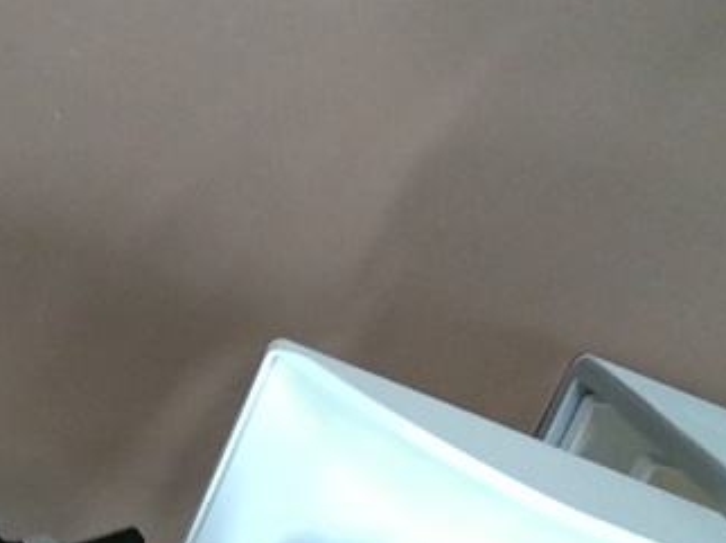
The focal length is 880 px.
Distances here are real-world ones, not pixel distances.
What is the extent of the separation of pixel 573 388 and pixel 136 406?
212 millimetres

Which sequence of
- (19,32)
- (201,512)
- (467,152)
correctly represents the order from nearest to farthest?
(201,512), (19,32), (467,152)

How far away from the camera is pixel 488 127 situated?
40.9cm

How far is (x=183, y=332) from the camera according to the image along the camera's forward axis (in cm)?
41.4

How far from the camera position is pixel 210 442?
428mm

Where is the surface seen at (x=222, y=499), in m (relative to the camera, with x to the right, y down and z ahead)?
(-0.046, 0.074, 0.279)

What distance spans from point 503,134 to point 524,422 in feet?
0.467

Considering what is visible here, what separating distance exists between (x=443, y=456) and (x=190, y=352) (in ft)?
0.685

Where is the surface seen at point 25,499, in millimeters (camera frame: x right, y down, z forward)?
(-171, 116, 422)

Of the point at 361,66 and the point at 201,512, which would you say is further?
the point at 361,66

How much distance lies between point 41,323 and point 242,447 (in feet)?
0.575

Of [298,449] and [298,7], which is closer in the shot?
[298,449]

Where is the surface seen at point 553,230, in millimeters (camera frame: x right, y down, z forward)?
(87, -19, 424)

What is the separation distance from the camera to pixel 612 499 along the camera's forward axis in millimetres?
257

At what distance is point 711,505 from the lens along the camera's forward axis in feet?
1.037

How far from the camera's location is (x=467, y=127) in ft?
1.338

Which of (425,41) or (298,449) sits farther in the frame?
(425,41)

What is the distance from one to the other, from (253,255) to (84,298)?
0.084 meters

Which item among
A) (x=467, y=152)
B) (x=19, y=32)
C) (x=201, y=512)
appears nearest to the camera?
(x=201, y=512)

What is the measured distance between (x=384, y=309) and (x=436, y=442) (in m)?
0.189

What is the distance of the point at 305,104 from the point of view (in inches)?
15.60

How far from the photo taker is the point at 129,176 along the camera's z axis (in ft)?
1.290

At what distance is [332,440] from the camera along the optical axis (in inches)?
10.99
